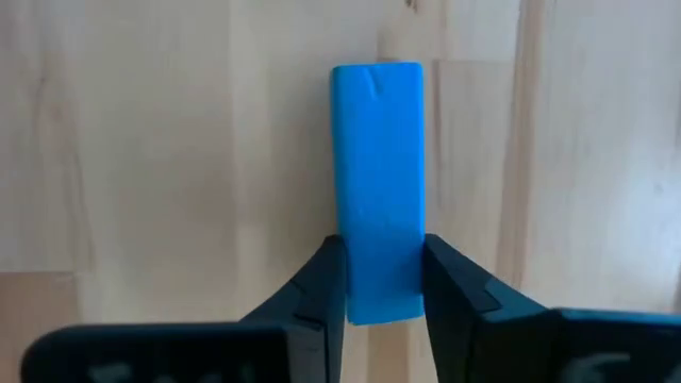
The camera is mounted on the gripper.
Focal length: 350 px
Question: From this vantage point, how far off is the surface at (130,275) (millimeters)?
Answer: around 113 mm

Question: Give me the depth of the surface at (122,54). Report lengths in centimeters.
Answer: around 9.9 cm

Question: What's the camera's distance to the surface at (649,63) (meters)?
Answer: around 0.110 m

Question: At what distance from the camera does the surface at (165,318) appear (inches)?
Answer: around 4.6 in

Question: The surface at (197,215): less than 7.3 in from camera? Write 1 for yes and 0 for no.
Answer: 1

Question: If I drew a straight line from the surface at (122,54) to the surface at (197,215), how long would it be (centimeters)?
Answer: around 5.2 cm

